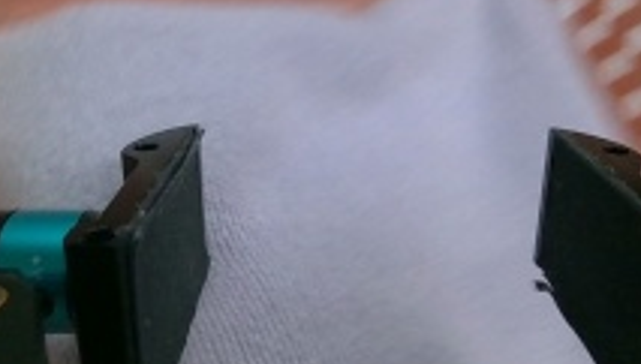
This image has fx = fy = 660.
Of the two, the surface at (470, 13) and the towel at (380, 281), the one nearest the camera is the towel at (380, 281).
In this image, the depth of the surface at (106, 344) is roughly 73 millimetres.
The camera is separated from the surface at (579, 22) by 233 millimetres.
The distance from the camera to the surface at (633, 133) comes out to 220 millimetres.
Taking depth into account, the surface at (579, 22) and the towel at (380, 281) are 124 millimetres apart.
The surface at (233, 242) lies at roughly 178 millimetres from the camera.
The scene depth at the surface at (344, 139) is 204 millimetres.
